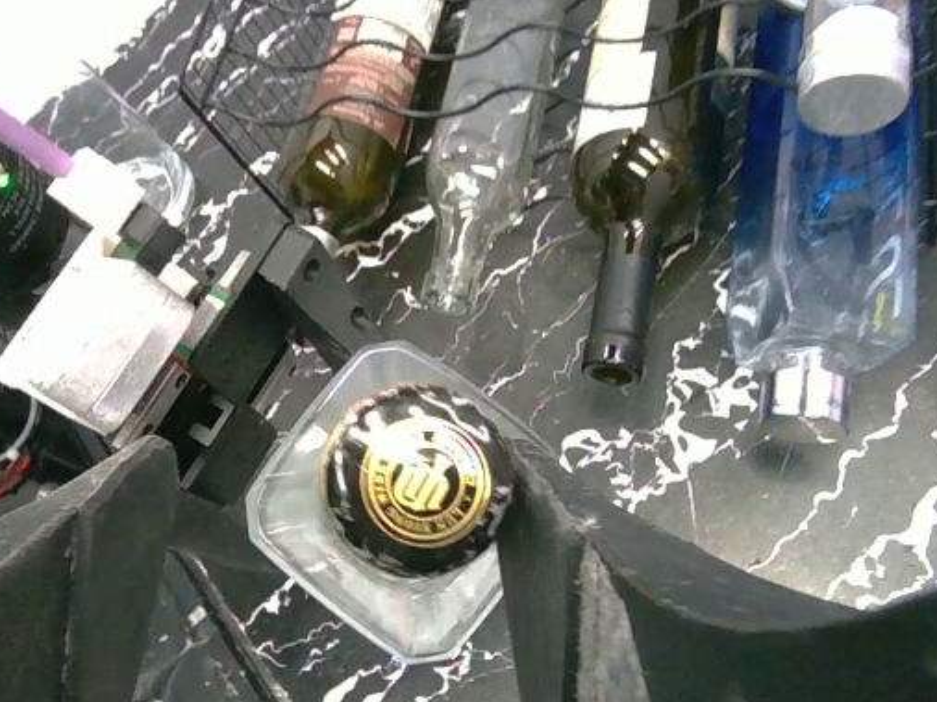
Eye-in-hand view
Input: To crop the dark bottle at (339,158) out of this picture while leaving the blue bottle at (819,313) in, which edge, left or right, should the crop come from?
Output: left
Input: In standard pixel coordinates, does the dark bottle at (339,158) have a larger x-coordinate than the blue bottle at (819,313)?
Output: no
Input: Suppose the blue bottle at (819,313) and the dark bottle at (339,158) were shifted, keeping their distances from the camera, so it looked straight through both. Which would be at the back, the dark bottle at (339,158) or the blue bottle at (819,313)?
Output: the dark bottle
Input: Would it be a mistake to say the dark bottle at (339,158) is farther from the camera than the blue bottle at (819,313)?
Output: no
